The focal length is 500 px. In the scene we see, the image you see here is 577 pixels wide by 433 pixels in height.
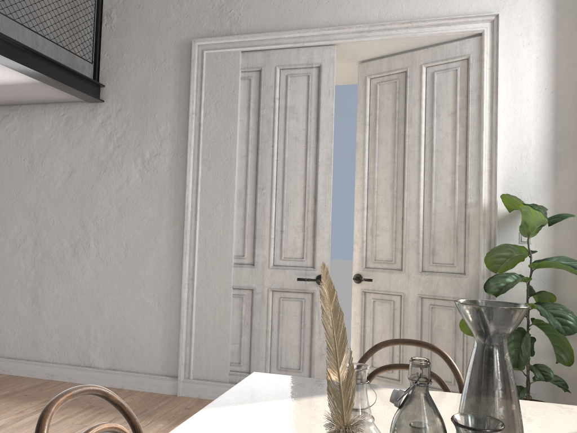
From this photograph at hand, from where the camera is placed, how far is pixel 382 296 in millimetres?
4001

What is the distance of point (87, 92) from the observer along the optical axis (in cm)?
426

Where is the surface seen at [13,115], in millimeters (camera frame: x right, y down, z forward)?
(-2571, -985, 4667)

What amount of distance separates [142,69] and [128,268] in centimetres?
172

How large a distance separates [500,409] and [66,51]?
4.80 m

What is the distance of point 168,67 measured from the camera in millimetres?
4256

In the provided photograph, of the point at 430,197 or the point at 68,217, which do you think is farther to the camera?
the point at 68,217

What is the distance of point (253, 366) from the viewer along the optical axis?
3.94m

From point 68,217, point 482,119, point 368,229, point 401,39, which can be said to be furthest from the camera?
point 68,217

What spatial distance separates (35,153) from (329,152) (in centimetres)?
274

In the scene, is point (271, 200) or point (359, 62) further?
point (359, 62)

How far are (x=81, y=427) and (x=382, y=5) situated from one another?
368 centimetres

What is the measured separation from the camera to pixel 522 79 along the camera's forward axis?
3505mm

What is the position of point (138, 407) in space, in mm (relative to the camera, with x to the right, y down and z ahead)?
(-1121, 1392, 3731)

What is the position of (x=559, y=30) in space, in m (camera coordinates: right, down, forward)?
(1.88, -1.32, 3.46)

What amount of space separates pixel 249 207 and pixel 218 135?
25.7 inches

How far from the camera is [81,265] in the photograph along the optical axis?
4381 millimetres

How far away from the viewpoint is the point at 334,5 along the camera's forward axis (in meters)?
3.90

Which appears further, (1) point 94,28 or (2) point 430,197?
(1) point 94,28

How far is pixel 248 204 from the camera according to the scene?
4.04 m

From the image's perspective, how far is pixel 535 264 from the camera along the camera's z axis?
304cm

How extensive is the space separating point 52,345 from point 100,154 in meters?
1.74

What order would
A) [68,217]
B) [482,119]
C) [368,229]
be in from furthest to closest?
[68,217], [368,229], [482,119]
